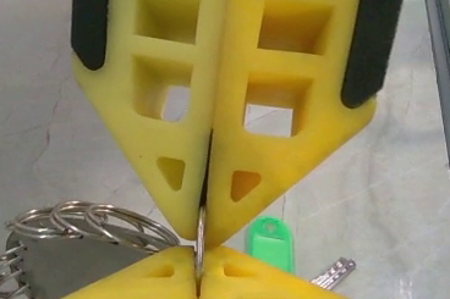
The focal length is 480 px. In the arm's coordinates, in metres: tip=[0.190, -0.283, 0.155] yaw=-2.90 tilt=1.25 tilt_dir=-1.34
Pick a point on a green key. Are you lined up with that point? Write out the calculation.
Green key: at (268, 241)
Where the gripper would land, going straight down: (199, 274)
Offset right in the image ≈ 0.039 m
Offset up in the image ≈ 0.079 m
Image right, in the arm's axes = (cos(yaw), sin(yaw)) = (cos(-2.90), sin(-2.90)) = (-0.971, -0.239)
Image up, in the arm's axes = (-sin(yaw), cos(yaw)) = (0.239, -0.971)
Move = offset right × image right + offset up × image up = 0.039 × (-0.971, -0.239) + 0.079 × (0.239, -0.971) = (-0.019, -0.086) m
Target = tip + move = (0.190, -0.283) + (-0.019, -0.086) = (0.171, -0.369) m
Distance to move = √((-0.019)² + (-0.086)²) = 0.088 m
Lined up (within 0.02 m)? 0.088 ≥ 0.02, so no
